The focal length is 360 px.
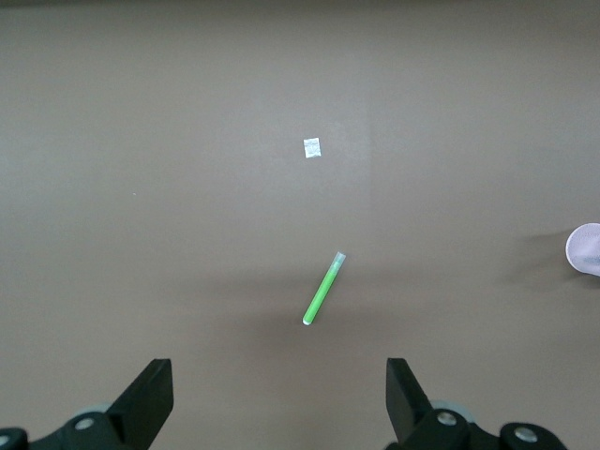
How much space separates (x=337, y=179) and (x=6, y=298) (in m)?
0.60

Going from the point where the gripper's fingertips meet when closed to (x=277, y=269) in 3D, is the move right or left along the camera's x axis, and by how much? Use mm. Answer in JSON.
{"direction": "left", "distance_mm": 31}

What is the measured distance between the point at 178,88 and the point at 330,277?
0.39m

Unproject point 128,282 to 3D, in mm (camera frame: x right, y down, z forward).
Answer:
(-295, 91, 613)

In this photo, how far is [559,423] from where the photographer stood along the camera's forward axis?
0.60 meters

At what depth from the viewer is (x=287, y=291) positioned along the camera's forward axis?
60.4 centimetres

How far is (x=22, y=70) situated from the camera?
1.935 ft

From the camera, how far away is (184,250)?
0.60 m

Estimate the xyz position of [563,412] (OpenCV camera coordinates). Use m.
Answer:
(0.436, 0.306, 0.603)

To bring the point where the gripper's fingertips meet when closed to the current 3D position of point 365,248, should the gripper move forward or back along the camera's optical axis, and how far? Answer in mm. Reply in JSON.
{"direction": "forward", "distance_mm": 429}

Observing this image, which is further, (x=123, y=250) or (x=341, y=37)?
(x=123, y=250)

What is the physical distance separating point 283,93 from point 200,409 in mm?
552

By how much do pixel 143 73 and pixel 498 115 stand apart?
0.57m

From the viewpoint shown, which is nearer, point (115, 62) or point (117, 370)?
point (115, 62)

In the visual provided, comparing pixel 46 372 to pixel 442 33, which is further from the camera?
pixel 46 372

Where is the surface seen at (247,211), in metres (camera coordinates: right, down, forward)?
(-0.090, -0.029, 0.595)

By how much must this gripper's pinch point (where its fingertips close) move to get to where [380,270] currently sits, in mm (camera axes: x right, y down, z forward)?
(137, 6, 431)

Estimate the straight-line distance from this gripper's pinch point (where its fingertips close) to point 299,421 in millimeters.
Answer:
531

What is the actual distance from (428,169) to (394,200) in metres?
0.07

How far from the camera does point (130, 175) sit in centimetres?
59.8

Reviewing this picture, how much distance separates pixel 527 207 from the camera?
1.895 ft

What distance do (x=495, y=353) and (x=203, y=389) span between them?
0.50 m

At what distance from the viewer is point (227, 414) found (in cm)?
62.6

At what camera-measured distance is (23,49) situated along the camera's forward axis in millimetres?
587

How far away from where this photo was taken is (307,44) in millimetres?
569
